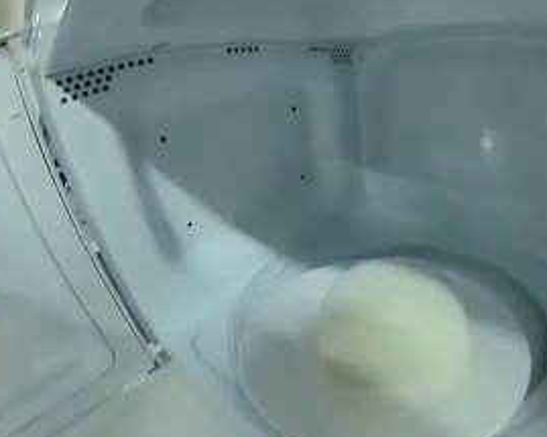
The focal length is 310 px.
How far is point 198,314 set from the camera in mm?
233

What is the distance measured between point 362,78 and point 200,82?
177 millimetres

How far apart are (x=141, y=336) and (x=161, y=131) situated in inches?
5.65

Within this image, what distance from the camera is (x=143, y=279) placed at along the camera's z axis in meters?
0.212

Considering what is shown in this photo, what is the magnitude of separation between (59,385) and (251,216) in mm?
196

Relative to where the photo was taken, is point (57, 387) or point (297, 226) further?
point (297, 226)

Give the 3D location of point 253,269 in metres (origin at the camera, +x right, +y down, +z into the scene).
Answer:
(-0.018, 0.043, 0.264)

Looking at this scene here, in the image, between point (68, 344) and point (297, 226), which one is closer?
point (68, 344)

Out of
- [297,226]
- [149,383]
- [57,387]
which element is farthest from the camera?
[297,226]

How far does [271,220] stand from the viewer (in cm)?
28.0

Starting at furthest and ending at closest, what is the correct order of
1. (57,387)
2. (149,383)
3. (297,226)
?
(297,226) > (149,383) > (57,387)

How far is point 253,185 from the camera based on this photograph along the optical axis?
0.264 m

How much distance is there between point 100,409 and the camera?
0.660 feet

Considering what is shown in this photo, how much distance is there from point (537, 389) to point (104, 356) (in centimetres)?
28.2

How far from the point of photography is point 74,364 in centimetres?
18.9

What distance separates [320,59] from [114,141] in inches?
7.67

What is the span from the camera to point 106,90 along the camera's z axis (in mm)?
181

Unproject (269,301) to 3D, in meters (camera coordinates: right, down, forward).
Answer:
(-0.004, 0.060, 0.222)

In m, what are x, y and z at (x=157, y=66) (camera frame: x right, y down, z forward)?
(-0.074, -0.098, 0.198)

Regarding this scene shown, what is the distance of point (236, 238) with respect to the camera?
260mm

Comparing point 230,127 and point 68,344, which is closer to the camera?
point 68,344

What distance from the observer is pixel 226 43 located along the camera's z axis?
0.741ft
